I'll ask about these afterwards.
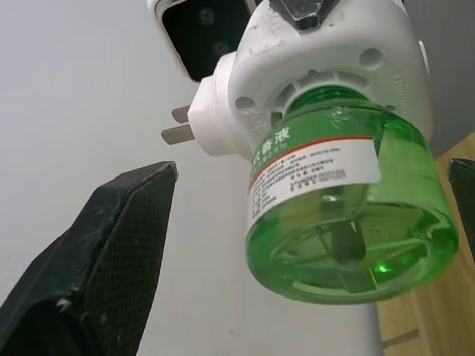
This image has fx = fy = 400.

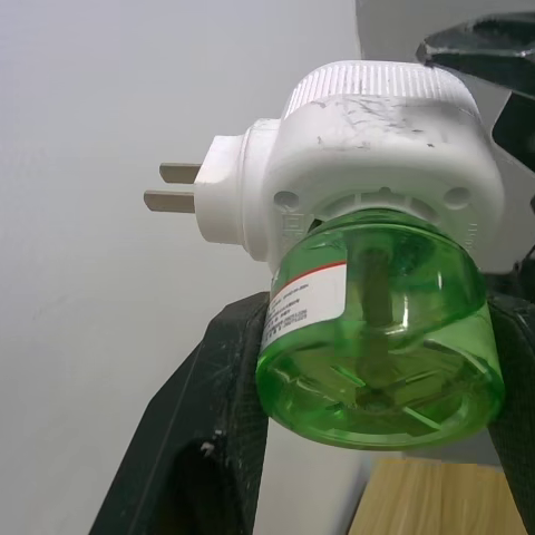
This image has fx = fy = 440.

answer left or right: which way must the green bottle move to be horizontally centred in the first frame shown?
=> left
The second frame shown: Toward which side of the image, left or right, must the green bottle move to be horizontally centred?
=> left
